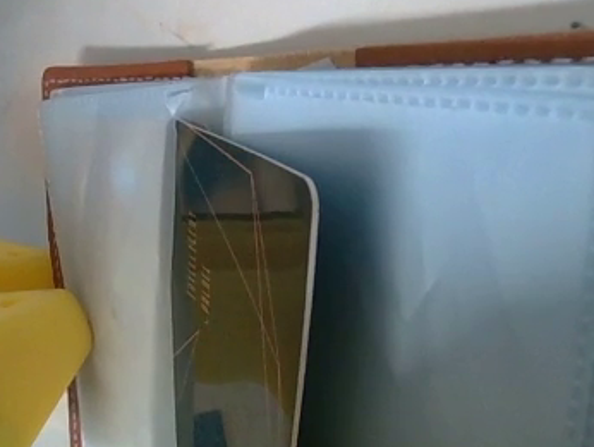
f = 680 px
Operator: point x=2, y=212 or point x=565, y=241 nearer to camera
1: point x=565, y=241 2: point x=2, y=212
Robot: 1
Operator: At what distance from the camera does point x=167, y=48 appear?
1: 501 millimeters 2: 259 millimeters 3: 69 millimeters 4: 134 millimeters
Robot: 4
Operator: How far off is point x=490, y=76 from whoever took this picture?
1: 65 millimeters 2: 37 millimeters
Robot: 1
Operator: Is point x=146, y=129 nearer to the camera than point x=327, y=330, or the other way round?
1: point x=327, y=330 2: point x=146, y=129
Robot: 1
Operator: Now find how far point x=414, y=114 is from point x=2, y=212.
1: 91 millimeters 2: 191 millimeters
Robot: 2
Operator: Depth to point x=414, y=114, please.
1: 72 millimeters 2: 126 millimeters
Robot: 1
